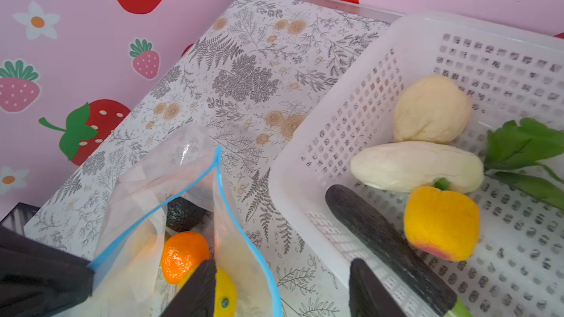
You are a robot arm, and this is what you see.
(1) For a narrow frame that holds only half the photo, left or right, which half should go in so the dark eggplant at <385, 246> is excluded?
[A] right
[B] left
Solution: [B] left
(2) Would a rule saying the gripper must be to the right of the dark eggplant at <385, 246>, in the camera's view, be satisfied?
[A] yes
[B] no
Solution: [B] no
